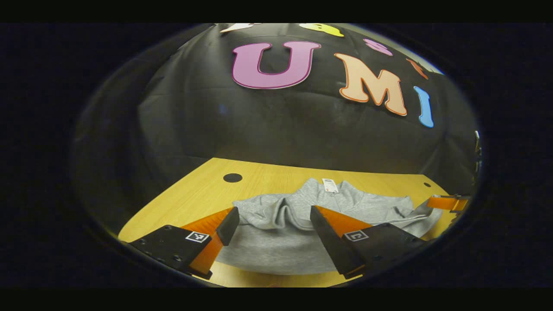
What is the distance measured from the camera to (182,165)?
0.529 metres

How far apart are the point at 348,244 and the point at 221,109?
1.841 feet

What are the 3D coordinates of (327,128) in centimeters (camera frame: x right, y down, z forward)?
(18.4, -14.1, 48.0)

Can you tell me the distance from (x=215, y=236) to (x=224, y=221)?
26mm

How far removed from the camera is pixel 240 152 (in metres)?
0.552

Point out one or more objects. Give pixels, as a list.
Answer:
- garment (276, 233)
- white tag (330, 185)

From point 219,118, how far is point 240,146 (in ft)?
0.519

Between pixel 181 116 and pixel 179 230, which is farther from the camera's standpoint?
pixel 181 116

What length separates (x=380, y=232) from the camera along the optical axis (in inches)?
2.58

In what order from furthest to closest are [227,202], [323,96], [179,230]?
1. [323,96]
2. [227,202]
3. [179,230]

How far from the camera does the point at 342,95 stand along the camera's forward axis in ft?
1.355

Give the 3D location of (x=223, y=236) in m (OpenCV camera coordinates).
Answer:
(-0.047, 0.073, 0.095)

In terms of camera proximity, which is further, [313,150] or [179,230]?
[313,150]

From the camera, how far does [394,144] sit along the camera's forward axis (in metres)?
0.423

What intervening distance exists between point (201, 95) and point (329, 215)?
58.1 cm

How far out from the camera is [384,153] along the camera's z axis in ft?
1.489

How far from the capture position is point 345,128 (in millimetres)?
464

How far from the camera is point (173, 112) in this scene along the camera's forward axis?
41.8 cm
